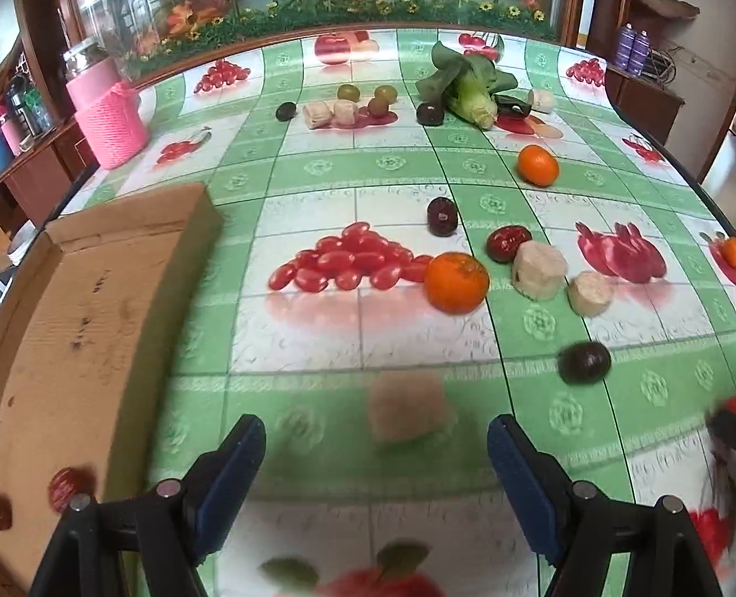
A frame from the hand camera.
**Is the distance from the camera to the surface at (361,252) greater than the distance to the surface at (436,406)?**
Yep

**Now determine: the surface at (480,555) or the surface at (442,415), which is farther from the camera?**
Farther: the surface at (442,415)

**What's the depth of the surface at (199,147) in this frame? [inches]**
The surface at (199,147) sits about 12.4 in away.

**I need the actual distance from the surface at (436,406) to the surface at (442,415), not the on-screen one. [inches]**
It's about 0.2 in.

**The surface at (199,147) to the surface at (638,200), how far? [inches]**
I get 17.6 in.

